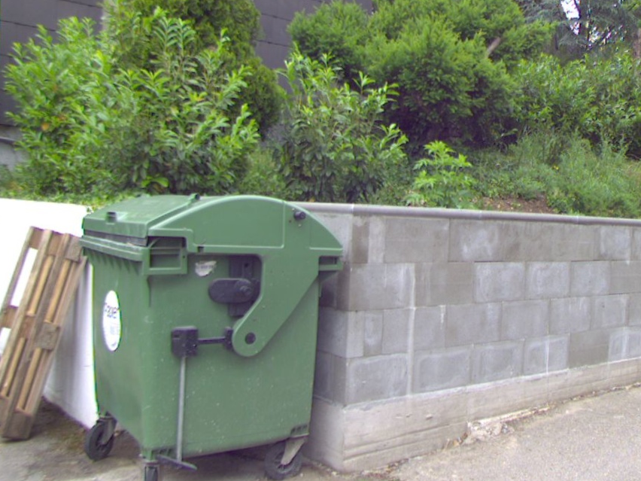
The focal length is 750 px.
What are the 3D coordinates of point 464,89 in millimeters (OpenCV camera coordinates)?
(1372, -1370, 6951)

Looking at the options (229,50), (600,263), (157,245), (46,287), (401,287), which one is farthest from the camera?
(229,50)

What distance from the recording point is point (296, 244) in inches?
146

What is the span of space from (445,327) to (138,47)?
309 centimetres

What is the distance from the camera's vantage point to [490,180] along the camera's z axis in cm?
766

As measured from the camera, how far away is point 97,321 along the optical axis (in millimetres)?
4401

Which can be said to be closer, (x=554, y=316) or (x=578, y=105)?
(x=554, y=316)

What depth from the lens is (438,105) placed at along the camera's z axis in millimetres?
6997

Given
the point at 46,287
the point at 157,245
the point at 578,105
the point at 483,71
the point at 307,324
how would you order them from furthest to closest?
the point at 578,105 → the point at 483,71 → the point at 46,287 → the point at 307,324 → the point at 157,245

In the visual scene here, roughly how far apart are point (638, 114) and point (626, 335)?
23.1 ft

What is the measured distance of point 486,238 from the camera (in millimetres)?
4628

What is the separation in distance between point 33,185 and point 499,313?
5045mm

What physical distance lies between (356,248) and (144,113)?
93.1 inches

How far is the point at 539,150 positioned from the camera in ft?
28.5

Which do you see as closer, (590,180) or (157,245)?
(157,245)

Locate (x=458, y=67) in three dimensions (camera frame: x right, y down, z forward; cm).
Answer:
(127, -153, 672)

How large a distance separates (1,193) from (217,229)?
4.59 meters

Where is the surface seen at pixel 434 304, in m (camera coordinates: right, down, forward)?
(0.68, 0.37, 4.39)

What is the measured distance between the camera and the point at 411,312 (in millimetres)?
4314

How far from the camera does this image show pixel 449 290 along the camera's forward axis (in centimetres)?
447

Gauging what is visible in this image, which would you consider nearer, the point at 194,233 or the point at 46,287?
the point at 194,233

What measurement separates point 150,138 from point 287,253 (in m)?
1.71

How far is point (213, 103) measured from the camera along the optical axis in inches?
210
